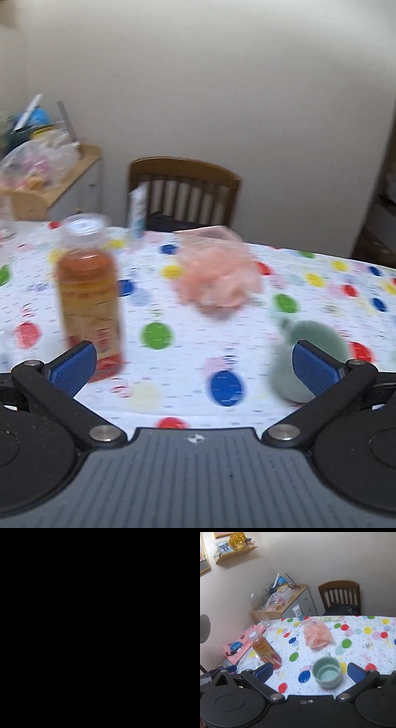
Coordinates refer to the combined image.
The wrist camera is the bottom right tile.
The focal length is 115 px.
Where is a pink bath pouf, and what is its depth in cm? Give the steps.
Pixel: (317, 635)
Edge pixels: (314, 617), (320, 647)
Span in the image = sqrt((320 - 314)^2 + (647 - 617)^2) = 31 px
Real span: about 11.8 cm
Distance = focal length * real span / span in the image = 115 * 11.8 / 31 = 43.8 cm
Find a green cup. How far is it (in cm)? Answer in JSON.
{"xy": [327, 674], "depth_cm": 35.2}
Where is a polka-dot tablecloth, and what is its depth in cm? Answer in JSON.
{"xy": [382, 645], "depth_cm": 37.3}
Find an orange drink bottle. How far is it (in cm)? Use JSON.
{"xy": [265, 653], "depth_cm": 39.8}
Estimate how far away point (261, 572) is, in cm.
97.5
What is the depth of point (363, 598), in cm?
105.8
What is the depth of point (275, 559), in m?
1.041
